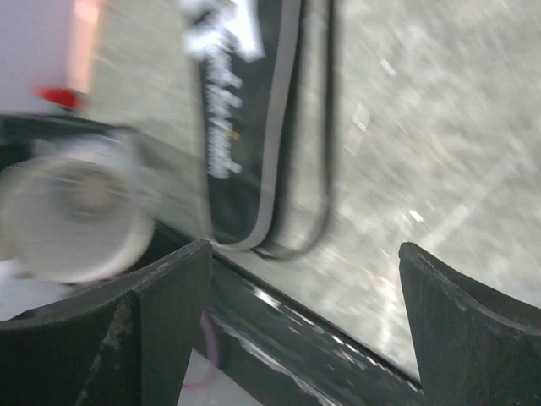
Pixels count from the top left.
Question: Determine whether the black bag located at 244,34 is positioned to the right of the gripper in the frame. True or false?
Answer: False

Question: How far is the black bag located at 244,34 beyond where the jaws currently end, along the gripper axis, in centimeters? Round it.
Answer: 34

